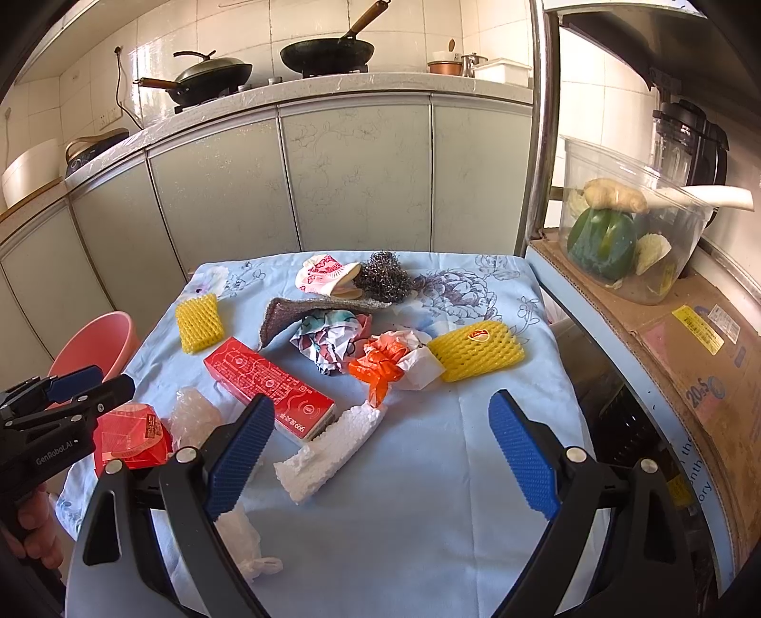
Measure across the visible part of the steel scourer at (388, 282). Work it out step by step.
True size ≈ 5.9 cm
Opposite edges: (367, 261), (404, 298)
Size in the image = √((404 - 367)² + (298 - 261)²) = 52 px
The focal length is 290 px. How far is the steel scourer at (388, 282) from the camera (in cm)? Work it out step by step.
Depth = focal length × true size / size in the image = 290 × 5.9 / 52 = 32.9 cm
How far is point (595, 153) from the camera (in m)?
0.22
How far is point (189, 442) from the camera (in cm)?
16.3
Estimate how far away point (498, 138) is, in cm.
70.3
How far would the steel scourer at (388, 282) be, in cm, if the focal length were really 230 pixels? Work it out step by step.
Depth = focal length × true size / size in the image = 230 × 5.9 / 52 = 26.1 cm
